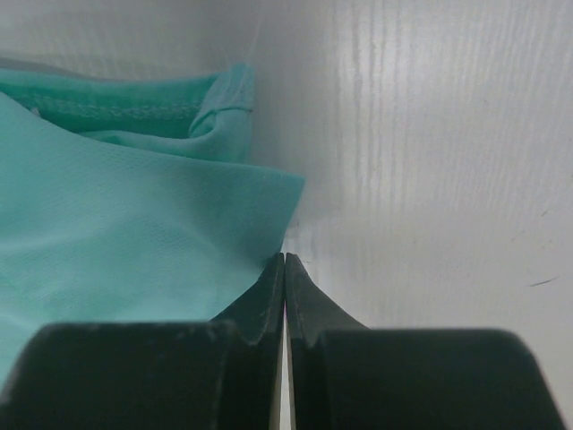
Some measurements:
Operator: Can you measure the point at column 27, row 177 to the point at column 516, row 23?
(A) 6.9 inches (B) 15.9 inches (C) 10.5 inches
Robot: A
Operator: Next, the distance between the point at column 489, row 119 and the point at column 356, row 114.
(A) 8.3 inches (B) 2.0 inches (C) 4.0 inches
Robot: B
Operator: how far is it the point at column 120, row 162 to the point at column 537, row 312
(A) 8.7 inches (B) 13.9 inches
Robot: A
Operator: What's the distance to the point at column 120, row 162 from the camera position?
(A) 8.5 inches (B) 4.8 inches
Robot: B
Operator: Estimate the camera's range to the point at column 356, row 114.
(A) 10.8 inches (B) 5.0 inches (C) 2.4 inches (D) 23.0 inches
Robot: B
Operator: what depth is the point at column 372, row 116 at
(A) 7.1 inches (B) 5.1 inches
Robot: B
